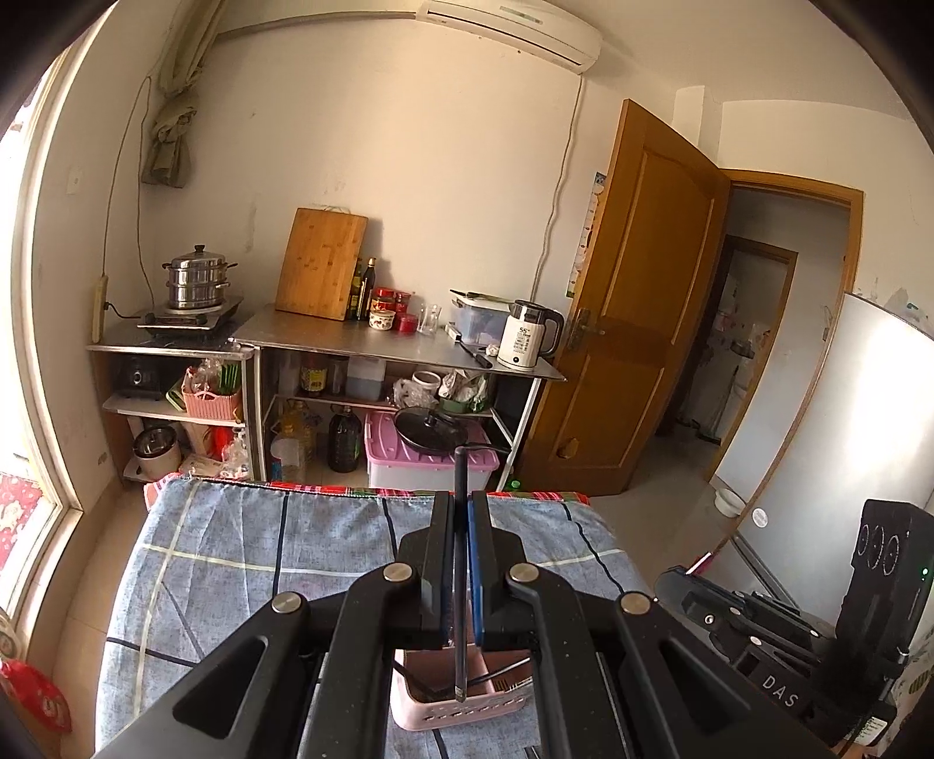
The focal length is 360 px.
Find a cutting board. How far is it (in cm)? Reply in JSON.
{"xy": [322, 249], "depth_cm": 127.4}
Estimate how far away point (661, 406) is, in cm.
176.6
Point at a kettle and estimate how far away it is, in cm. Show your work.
Pixel: (520, 349)
Opposite edges: (524, 368), (539, 305)
Size in the image = sqrt((539 - 524)**2 + (368 - 305)**2) = 65 px
Physical size ~ 23.6 cm
Distance = focal length * physical size / size in the image = 360 * 23.6 / 65 = 130.7 cm
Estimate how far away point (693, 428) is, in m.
3.207
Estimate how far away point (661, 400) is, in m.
1.746
